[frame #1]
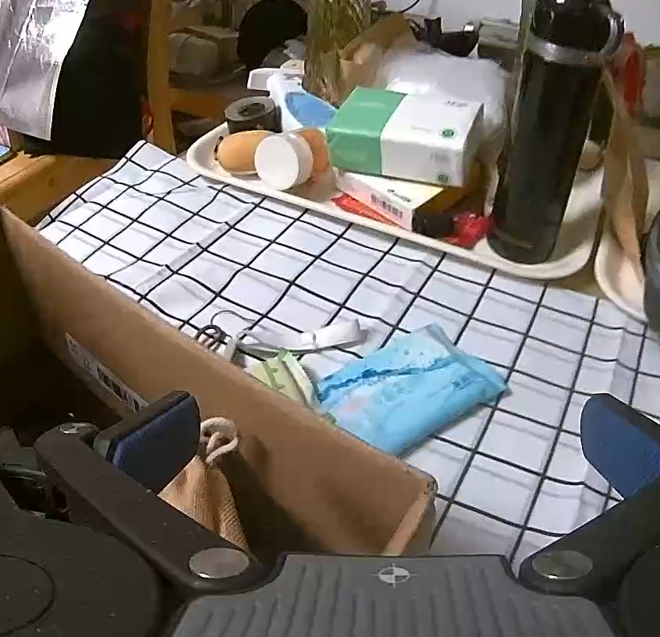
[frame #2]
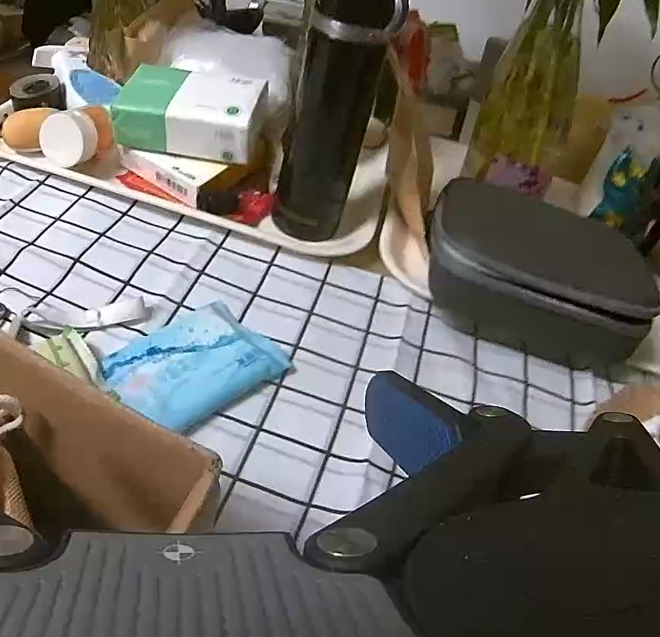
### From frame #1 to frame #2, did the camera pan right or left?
Right

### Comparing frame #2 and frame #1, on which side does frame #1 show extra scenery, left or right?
Left

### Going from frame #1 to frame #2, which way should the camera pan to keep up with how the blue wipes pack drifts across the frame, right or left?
Left

